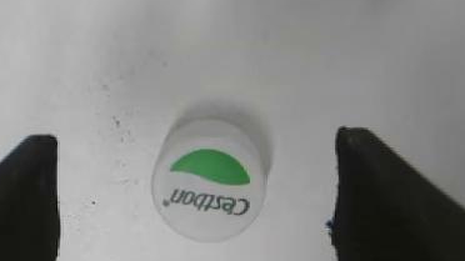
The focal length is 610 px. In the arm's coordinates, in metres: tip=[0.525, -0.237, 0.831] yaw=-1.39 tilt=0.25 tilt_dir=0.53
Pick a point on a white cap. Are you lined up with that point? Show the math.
White cap: pixel (209, 177)
Spot straight below the gripper: (210, 105)
Offset right in the image ≈ 0.001 m
Offset up in the image ≈ -0.016 m
Image right, in the arm's axes = (cos(yaw), sin(yaw)) = (cos(-1.39), sin(-1.39)) = (0.180, -0.984)
Image up, in the arm's axes = (-sin(yaw), cos(yaw)) = (0.984, 0.180)
Move = offset right × image right + offset up × image up = 0.001 × (0.180, -0.984) + (-0.016) × (0.984, 0.180) = (-0.016, -0.004) m
Target = tip + move = (0.525, -0.237) + (-0.016, -0.004) = (0.509, -0.241) m
Distance to move = √((-0.016)² + (-0.004)²) = 0.016 m
Lined up (within 0.02 m)? 0.016 < 0.02, so yes
